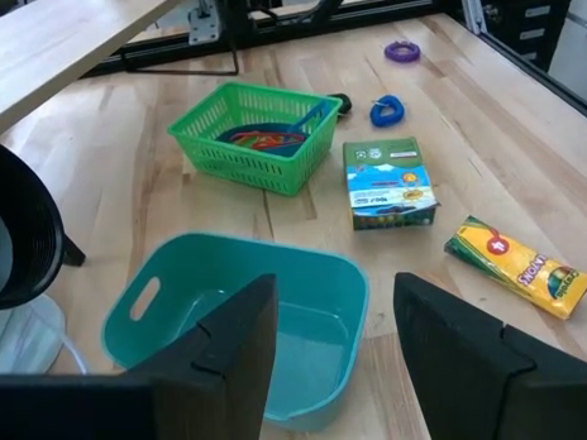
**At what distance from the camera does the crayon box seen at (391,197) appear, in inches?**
Approximately 13.7 inches.

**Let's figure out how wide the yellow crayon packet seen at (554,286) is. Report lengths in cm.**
I'd estimate 3.4 centimetres.

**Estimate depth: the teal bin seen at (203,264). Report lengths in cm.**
Depth: 30.8 centimetres.

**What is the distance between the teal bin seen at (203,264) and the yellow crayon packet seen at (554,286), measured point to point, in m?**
Estimated: 0.250 metres.

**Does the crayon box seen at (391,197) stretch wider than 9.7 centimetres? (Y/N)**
N

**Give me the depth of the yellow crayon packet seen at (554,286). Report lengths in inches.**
About 11.0 inches.

